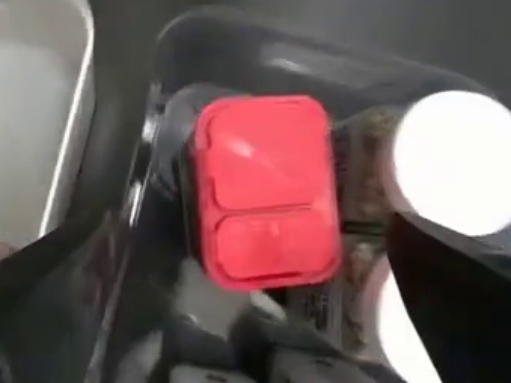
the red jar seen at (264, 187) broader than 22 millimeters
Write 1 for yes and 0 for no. 1
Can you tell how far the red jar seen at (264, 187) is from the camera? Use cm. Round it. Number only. 17
